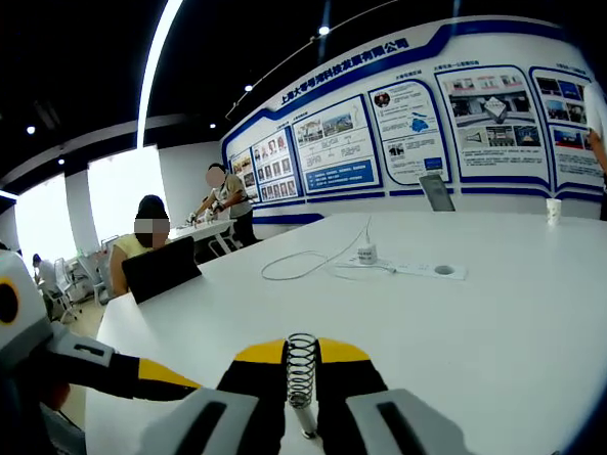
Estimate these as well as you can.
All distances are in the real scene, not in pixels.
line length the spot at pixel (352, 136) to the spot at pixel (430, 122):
0.91 metres
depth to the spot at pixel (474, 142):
1.33 metres
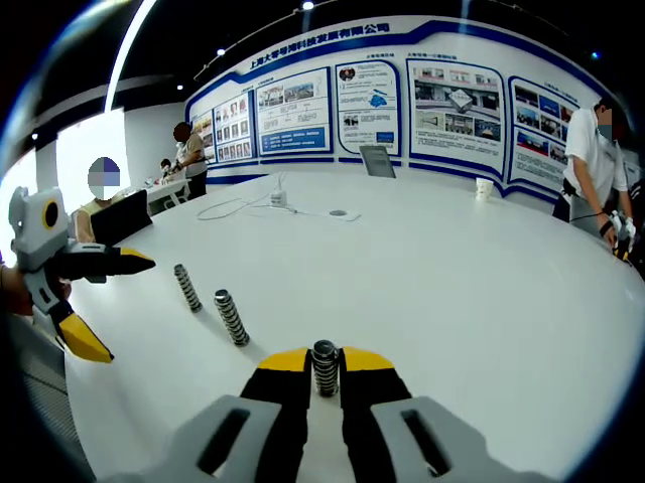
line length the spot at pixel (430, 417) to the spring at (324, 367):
0.07 metres
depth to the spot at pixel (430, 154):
1.70 metres
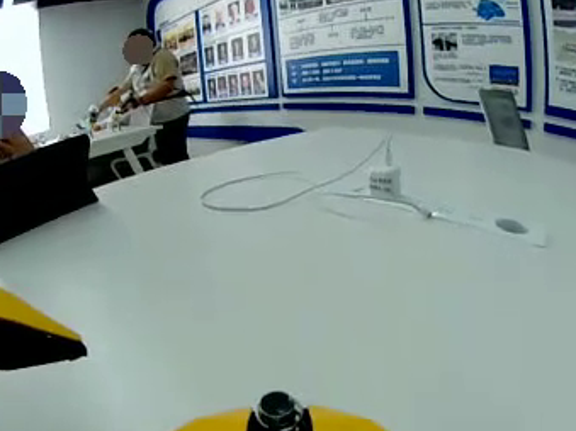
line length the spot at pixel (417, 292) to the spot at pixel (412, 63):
2.18 metres
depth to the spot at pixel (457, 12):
1.68 metres
